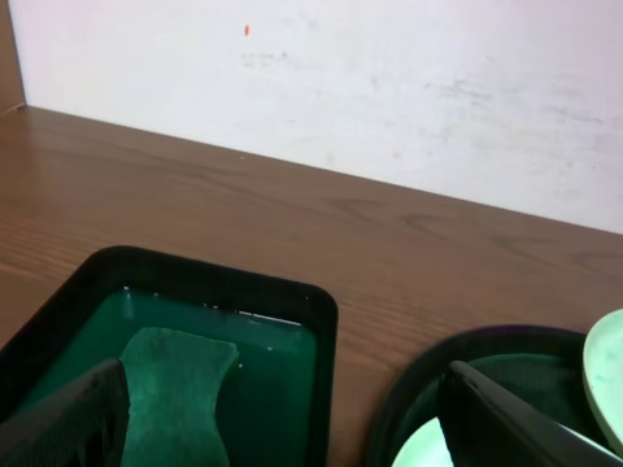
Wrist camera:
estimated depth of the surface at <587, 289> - 46.1 cm
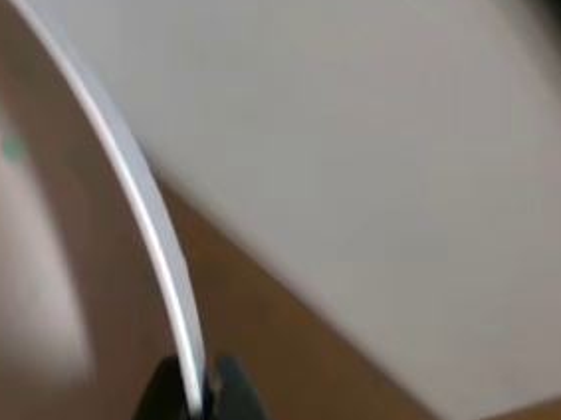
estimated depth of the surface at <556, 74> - 60.1 cm
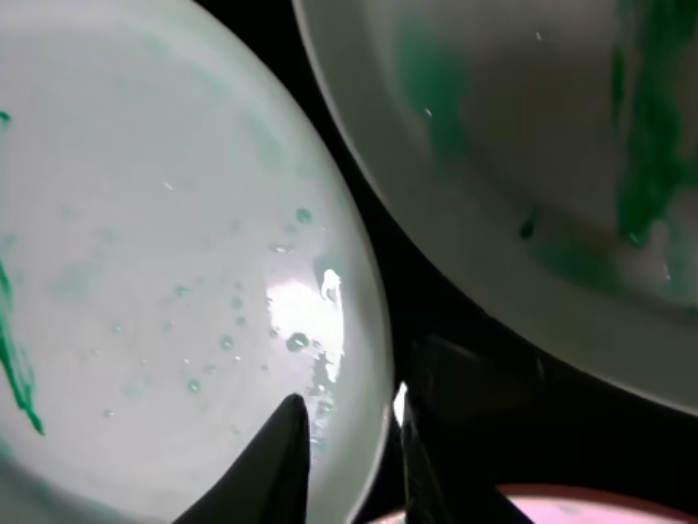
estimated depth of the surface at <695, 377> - 9.5 cm
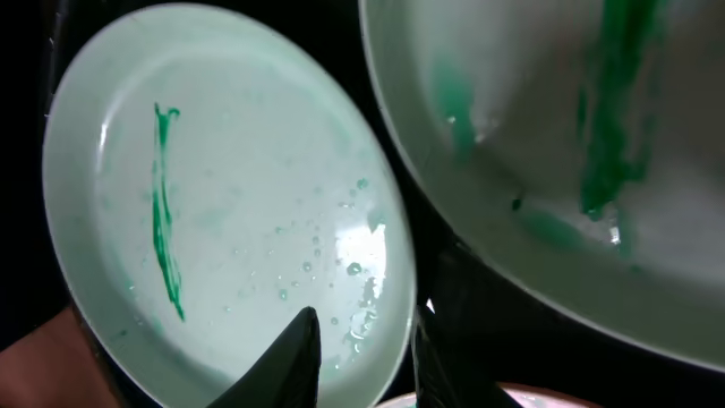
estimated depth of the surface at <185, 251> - 17.7 cm
